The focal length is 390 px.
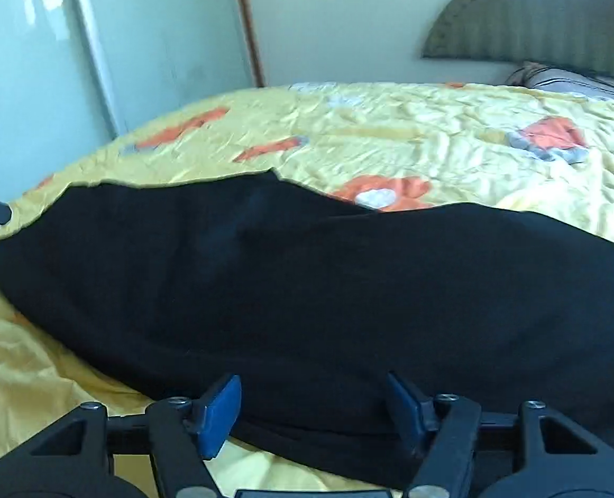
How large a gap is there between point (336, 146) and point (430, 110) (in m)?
0.217

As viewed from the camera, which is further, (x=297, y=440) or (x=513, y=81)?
(x=513, y=81)

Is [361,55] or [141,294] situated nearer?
[141,294]

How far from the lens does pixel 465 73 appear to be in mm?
1308

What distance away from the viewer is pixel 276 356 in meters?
0.177

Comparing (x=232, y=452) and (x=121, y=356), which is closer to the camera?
(x=232, y=452)

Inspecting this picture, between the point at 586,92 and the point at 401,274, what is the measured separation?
1.077m

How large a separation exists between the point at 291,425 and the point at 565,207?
0.290 metres

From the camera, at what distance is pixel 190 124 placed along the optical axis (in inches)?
28.81

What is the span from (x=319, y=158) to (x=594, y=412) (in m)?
0.392

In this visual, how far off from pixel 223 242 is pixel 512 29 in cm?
138.5

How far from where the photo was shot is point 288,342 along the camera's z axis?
184 mm

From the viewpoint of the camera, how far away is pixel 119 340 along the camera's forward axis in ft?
0.704

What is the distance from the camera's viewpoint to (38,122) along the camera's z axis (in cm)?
91.3

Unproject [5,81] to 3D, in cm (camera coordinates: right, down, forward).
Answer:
(-83.4, -49.6, 78.8)

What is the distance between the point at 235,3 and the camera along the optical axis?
4.929ft

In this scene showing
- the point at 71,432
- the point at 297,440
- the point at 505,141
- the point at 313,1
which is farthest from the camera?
the point at 313,1

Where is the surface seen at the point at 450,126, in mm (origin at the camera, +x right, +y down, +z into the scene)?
(196, -174, 507)

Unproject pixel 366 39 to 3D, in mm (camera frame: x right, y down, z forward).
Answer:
(232, -854, 1431)

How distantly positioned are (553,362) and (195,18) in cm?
162.6

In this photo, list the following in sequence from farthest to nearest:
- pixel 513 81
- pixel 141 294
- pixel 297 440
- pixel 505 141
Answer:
pixel 513 81, pixel 505 141, pixel 141 294, pixel 297 440

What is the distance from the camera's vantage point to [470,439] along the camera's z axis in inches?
2.79

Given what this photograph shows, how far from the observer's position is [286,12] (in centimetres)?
150.1
